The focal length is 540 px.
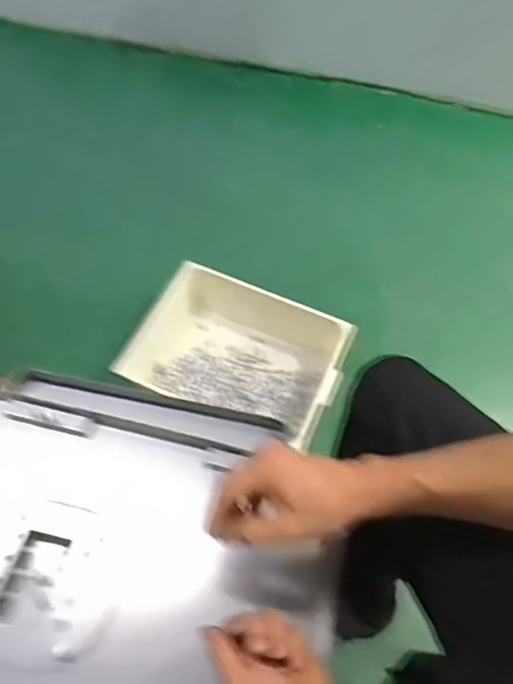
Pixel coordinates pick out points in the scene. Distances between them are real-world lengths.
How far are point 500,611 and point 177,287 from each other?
82.2 centimetres

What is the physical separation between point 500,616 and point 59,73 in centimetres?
167.7

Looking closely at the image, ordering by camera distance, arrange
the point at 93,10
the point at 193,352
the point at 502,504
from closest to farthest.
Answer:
the point at 502,504
the point at 193,352
the point at 93,10

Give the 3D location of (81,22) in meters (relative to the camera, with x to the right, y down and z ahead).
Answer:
(-0.562, -1.026, 1.723)

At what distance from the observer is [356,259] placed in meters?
1.744

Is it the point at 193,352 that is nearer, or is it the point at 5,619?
the point at 5,619

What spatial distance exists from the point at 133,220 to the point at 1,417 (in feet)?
3.497

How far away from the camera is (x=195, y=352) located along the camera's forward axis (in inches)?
43.36

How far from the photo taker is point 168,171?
1.505 m

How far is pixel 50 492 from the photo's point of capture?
22.71 inches

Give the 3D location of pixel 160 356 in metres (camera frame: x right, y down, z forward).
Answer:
(-0.194, 0.030, 1.082)

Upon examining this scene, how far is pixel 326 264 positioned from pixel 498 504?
1.421 meters

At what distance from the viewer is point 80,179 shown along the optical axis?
4.939 feet

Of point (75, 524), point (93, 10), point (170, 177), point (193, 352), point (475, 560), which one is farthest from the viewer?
point (93, 10)

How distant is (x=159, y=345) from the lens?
1083 mm

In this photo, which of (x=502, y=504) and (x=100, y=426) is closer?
(x=502, y=504)

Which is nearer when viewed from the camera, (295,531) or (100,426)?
(295,531)

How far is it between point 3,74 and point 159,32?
0.466 m

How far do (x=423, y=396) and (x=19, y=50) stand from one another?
1.652 metres

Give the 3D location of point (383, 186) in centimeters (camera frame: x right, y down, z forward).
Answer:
(38.7, -47.3, 163.9)

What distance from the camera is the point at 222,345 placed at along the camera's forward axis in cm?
111.3

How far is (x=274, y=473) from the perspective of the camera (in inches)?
16.63

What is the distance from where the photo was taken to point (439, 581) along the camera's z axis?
0.495 metres
